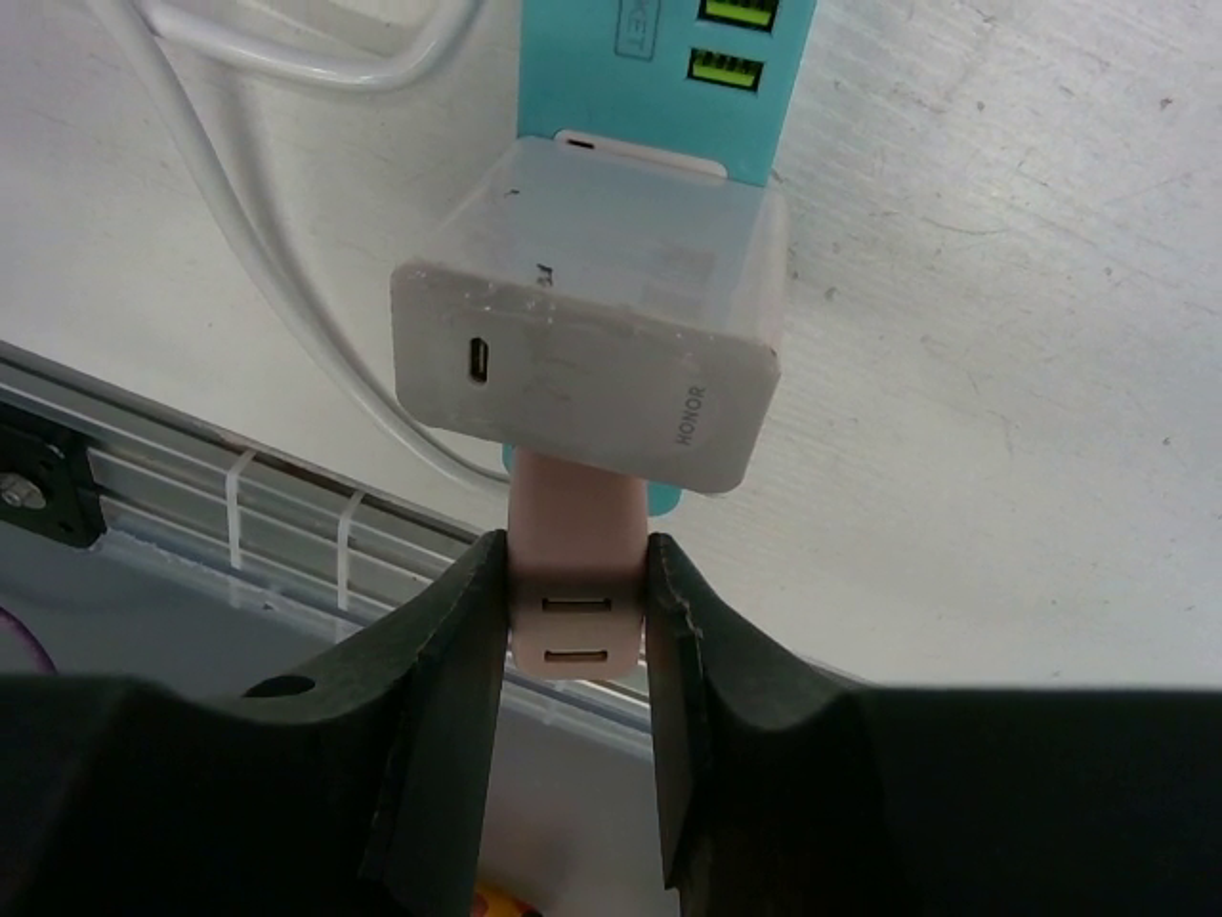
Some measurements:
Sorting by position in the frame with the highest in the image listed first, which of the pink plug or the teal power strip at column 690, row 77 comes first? the teal power strip
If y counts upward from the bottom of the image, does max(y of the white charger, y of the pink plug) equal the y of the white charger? yes
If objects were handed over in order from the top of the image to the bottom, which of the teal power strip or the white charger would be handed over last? the white charger
